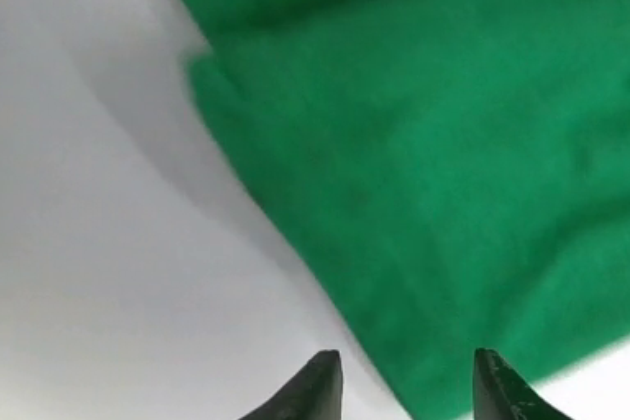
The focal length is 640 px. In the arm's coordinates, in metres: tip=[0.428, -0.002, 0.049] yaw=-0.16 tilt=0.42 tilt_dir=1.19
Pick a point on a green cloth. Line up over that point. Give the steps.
Green cloth: pixel (529, 117)
Where the gripper would land: (387, 295)
Gap right in the image ≈ 0.035 m
Gap up in the image ≈ 0.048 m
Image right, in the arm's axes = (cos(yaw), sin(yaw)) = (cos(-0.16), sin(-0.16)) = (0.987, -0.159)
Image up, in the arm's axes = (-sin(yaw), cos(yaw)) = (0.159, 0.987)
Move = gap right × image right + gap up × image up = 0.035 × (0.987, -0.159) + 0.048 × (0.159, 0.987) = (0.042, 0.042) m
New position = tip + move = (0.428, -0.002) + (0.042, 0.042) = (0.470, 0.040) m
Length of the move = √(0.042² + 0.042²) = 0.059 m
Already lined up (within 0.02 m)? 0.059 ≥ 0.02, so no
